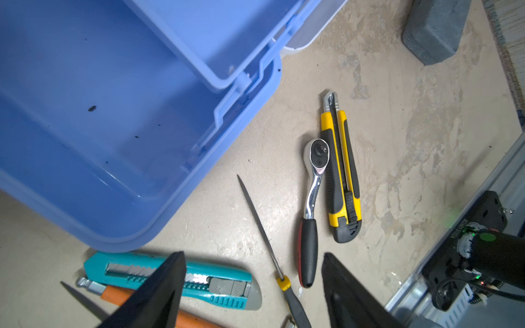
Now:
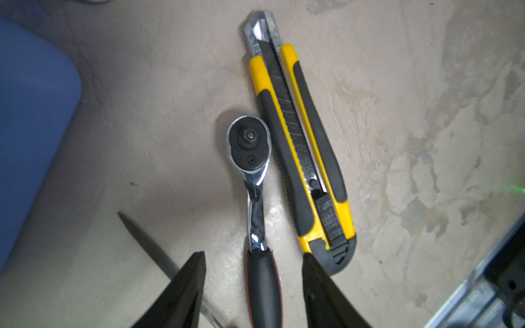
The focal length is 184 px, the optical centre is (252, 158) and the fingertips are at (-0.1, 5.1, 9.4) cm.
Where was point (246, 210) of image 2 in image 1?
[306, 192]
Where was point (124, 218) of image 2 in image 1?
[239, 179]
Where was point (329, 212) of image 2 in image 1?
[351, 202]
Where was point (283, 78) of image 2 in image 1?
[337, 125]
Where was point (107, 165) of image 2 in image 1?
[239, 146]
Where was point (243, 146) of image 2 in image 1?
[317, 153]
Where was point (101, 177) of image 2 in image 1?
[234, 152]
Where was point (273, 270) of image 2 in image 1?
[316, 231]
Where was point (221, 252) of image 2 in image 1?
[285, 216]
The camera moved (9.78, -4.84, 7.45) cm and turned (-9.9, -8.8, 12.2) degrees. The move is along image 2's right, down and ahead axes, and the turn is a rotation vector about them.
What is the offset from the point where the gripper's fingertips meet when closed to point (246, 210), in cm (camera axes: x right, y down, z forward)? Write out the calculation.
Match in image 1: (306, 192)
Lens distortion: small
With the camera's turn undone = (306, 192) rotated by (9.9, 8.8, -12.2) degrees = (340, 145)
Shift in x = 340 - 246 = 94 px
Pixels from centre = 340 - 252 = 88 px
Depth = (focal length · move right - pixels from centre · move ahead) / shift = (184 · 9.78 - 88 · 7.45) / 94 = (1799.52 - 655.6) / 94 = 1143.92 / 94 = 12.2 cm
Right of the camera ≈ -0.4 cm
Down from the camera ≈ 3.2 cm
Offset = (right, down, depth) - fingertips = (-0.4, 3.2, 12.2) - (-0.1, 5.1, 9.4) = (-0.3, -1.9, 2.8) cm
Between the fingers? no
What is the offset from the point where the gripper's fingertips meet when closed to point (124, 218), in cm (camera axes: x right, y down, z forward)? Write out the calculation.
Match in image 1: (239, 179)
Lens distortion: small
With the camera's turn undone = (239, 179) rotated by (9.9, 8.8, -12.2) degrees = (269, 147)
Shift in x = 269 - 124 = 145 px
Pixels from centre = 269 - 252 = 17 px
Depth = (focal length · move right - pixels from centre · move ahead) / shift = (184 · 9.78 - 17 · 7.45) / 145 = (1799.52 - 126.65) / 145 = 1672.87 / 145 = 11.5 cm
Right of the camera ≈ -8.0 cm
Down from the camera ≈ 3.5 cm
Offset = (right, down, depth) - fingertips = (-8.0, 3.5, 11.5) - (-0.1, 5.1, 9.4) = (-7.9, -1.6, 2.1) cm
Between the fingers? no
